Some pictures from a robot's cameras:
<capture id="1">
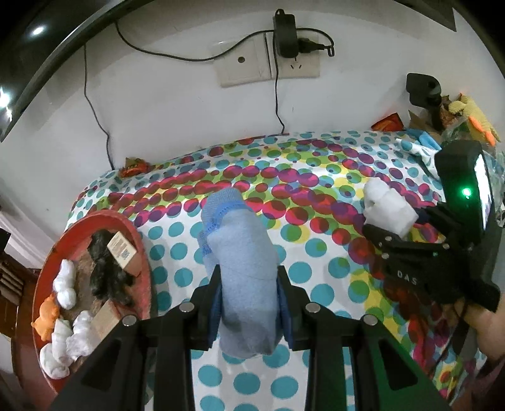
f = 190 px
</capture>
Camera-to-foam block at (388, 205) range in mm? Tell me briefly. Estimated at 166 millimetres.
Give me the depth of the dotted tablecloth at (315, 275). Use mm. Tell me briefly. Estimated at 185 millimetres.
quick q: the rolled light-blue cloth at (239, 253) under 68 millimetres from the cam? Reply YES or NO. NO
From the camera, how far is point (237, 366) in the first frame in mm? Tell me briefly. Its depth is about 142 millimetres.
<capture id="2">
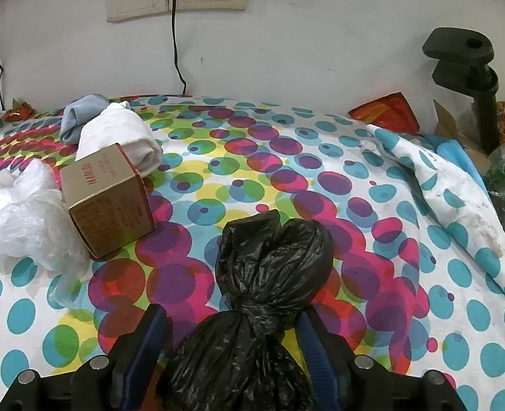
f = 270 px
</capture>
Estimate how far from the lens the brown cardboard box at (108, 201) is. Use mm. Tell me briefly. About 121 millimetres.
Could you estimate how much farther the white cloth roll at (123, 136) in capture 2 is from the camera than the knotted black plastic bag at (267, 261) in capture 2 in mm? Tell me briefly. By about 49 millimetres.
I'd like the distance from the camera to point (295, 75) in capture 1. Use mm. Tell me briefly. About 252 millimetres from the camera.
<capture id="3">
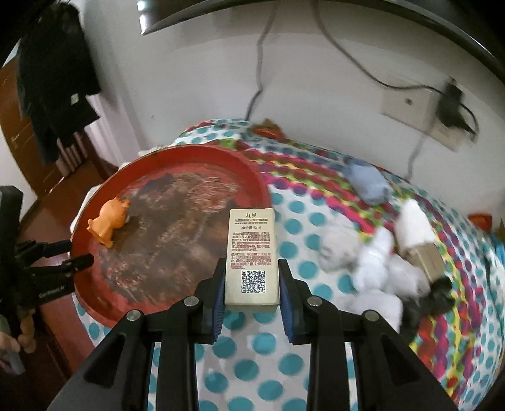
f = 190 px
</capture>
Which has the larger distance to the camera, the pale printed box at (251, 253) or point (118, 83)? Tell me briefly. Point (118, 83), it's more distant.
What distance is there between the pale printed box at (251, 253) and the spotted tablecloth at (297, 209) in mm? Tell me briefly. Roughly 182 millimetres in a straight line.
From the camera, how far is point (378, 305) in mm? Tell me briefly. About 130 millimetres from the camera.
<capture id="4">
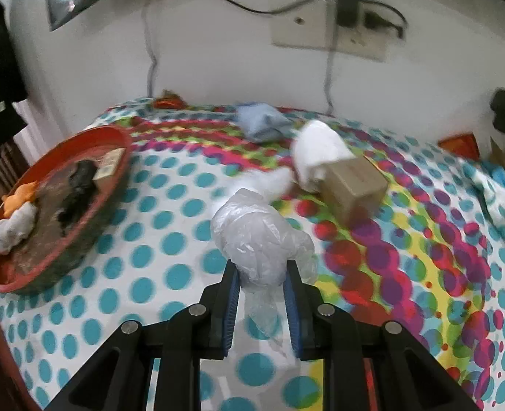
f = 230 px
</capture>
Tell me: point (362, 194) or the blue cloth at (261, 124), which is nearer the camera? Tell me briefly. That's point (362, 194).
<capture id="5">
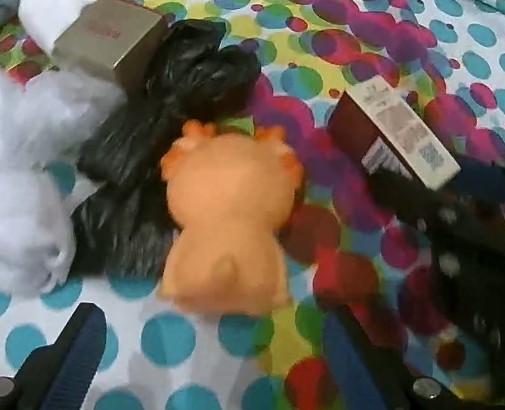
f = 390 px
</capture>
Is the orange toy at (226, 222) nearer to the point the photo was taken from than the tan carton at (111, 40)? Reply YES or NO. YES
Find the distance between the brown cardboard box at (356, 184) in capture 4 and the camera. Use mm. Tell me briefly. I'd say 167 millimetres.
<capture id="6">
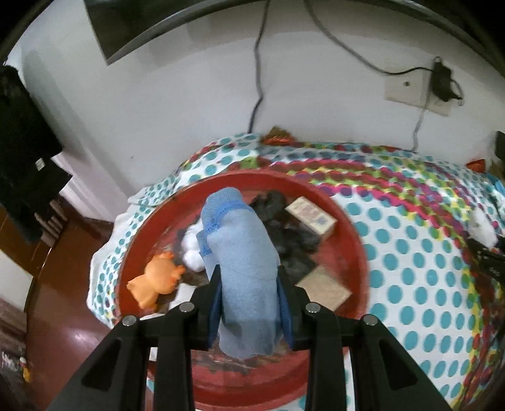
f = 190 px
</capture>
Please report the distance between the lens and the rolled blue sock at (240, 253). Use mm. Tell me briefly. The rolled blue sock at (240, 253) sits about 100 millimetres away.
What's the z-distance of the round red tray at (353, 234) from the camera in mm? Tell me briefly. Depth: 198 millimetres.
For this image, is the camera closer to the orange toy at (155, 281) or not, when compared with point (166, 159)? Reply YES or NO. YES
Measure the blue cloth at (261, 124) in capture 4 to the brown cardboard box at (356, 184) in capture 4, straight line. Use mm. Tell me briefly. Estimated: 141 millimetres.
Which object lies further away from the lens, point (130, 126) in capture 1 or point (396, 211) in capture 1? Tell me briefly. I think point (130, 126) in capture 1.
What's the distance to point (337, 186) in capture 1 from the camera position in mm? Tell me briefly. It's 250 millimetres away.
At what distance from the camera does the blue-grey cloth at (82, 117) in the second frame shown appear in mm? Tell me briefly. That's 202 millimetres.
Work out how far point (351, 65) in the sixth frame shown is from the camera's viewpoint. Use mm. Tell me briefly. I'd estimate 227 millimetres.
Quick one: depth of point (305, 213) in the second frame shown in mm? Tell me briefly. I'd estimate 174 millimetres.
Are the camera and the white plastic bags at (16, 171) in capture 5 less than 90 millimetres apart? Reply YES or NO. NO
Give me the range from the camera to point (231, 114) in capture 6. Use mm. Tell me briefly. That's 382 millimetres.
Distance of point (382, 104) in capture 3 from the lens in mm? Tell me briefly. It's roughly 244 millimetres from the lens.
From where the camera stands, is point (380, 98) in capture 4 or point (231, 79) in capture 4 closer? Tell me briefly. It looks like point (380, 98) in capture 4 is nearer.
